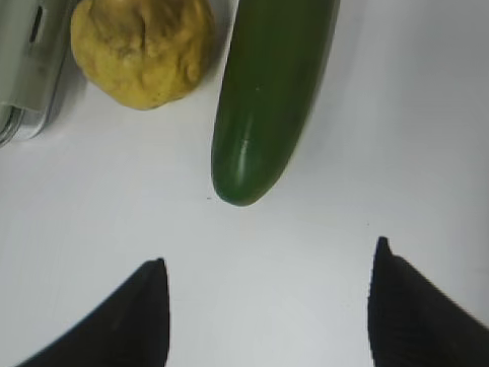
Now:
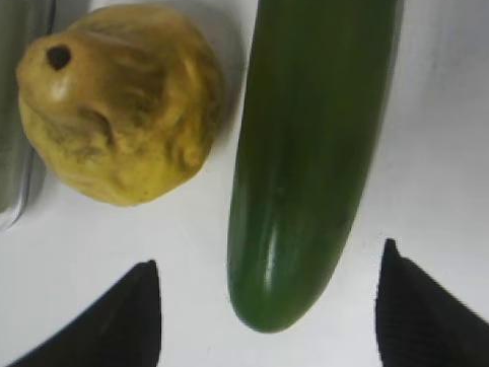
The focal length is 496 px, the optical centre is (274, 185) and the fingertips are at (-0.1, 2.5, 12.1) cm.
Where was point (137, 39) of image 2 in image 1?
out of view
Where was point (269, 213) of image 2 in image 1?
[247, 106]
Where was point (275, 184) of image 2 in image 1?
[253, 86]
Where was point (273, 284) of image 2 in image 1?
[246, 162]
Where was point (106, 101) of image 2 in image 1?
[149, 9]
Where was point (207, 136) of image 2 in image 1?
[203, 61]
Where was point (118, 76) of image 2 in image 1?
out of view
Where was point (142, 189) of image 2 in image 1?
[156, 90]
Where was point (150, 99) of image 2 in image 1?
[173, 19]
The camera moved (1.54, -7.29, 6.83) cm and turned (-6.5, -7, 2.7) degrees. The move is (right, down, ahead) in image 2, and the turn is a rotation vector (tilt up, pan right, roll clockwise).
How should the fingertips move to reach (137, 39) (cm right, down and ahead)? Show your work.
In image 1: out of view, so can't triangulate
Estimated depth ≈ 15.1 cm
Right of the camera = (x - centre x) · depth / focal length = (137 - 274) · 15.1 / 496 = -4.2 cm
Down from the camera = (y - centre y) · depth / focal length = (39 - 185) · 15.1 / 496 = -4.4 cm
From the fingertips = (right, down, depth) - fingertips = (-4.2, -4.4, 15.1) - (-0.1, 2.5, 12.1) = (-4.1, -6.9, 3.0) cm
Between the fingers? no
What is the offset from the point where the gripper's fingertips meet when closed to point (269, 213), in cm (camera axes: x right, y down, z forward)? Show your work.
In image 1: (247, 106)
Lens distortion: small
Corrected for the turn = (247, 106) rotated by (6.5, 7, -2.7) degrees = (303, 47)
Parallax in y = 47 - 213 = -166 px
Pixels from centre = 47 - 185 = -138 px
Depth = (focal length · move down - pixels from centre · move ahead) / parallax = (496 · (-7.29) - (-138) · 6.83) / (-166) = (-3615.84 - (-942.54)) / (-166) = -2673.3 / (-166) = 16.1 cm
Right of the camera = (x - centre x) · depth / focal length = (269 - 274) · 16.1 / 496 = -0.2 cm
Down from the camera = (y - centre y) · depth / focal length = (213 - 185) · 16.1 / 496 = 0.9 cm
From the fingertips = (right, down, depth) - fingertips = (-0.2, 0.9, 16.1) - (-0.1, 2.5, 12.1) = (-0.1, -1.6, 4.0) cm
Between the fingers? no
